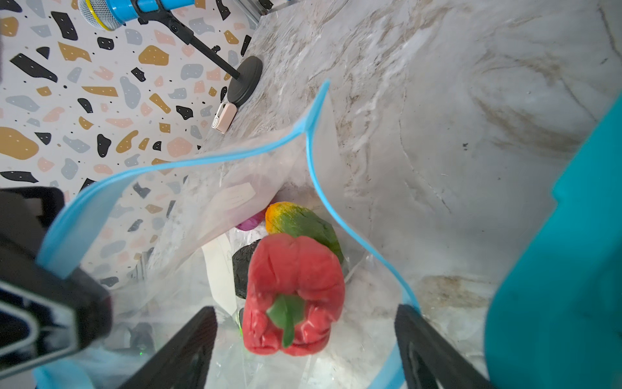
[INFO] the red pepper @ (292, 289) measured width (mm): 55
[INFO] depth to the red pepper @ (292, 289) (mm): 119
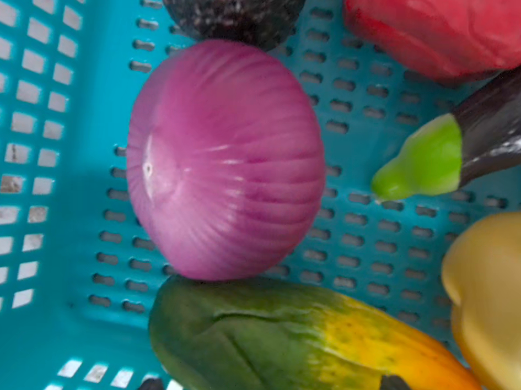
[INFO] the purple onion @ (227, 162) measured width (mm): 65
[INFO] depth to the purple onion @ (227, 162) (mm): 109
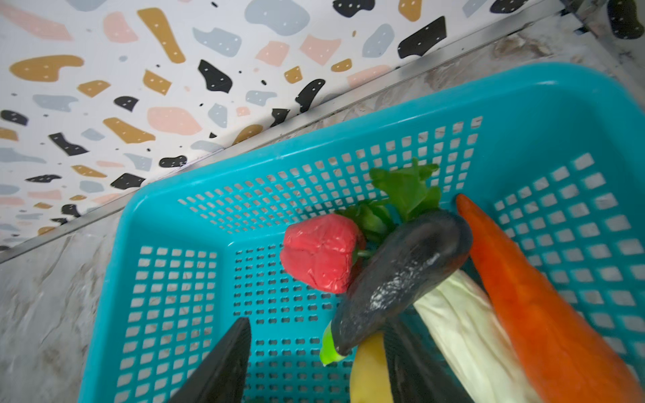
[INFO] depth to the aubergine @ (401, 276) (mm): 137
